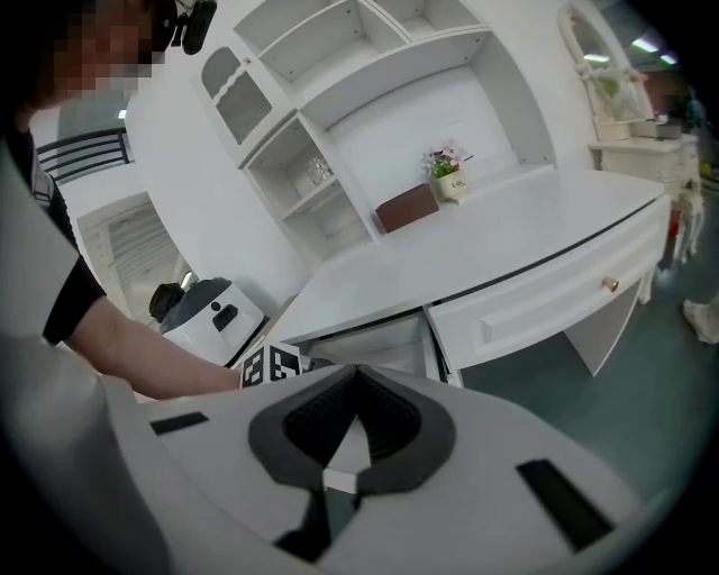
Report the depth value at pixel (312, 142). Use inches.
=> 23 inches or so.
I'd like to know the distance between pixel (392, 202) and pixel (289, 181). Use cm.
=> Close to 51 centimetres.
